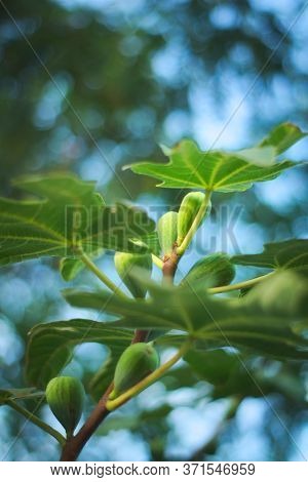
(1) So how far is the surface at (294,353) from the pale green leaf underside at pixel (64,344)? In metres, please. Roughly is fine. Leave out the unit.
Solution: 0.17
(2) How far into the scene is the dark green leaf at pixel (222,163), counting from the camera? In metres, please. Roughly is fine. Leave out the unit.
Solution: 0.66
(3) distance from the green unripe fig at pixel (66,401) to the dark green leaf at pixel (222,163)? In metres, please. Roughly is fine. Leave out the unit.
Solution: 0.18
(4) What's the camera depth reading for the green unripe fig at pixel (66,401)? In metres, please. Roughly is fine. Leave out the unit.
Solution: 0.67
(5) What depth does the camera see the pale green leaf underside at pixel (64,344) at? In metres, please. Roughly is fine. Leave out the unit.
Solution: 0.69
(6) how far apart the surface at (272,247) and the surface at (167,252)
In metres, please. Roughly is fine. Leave out the unit.
Solution: 0.07
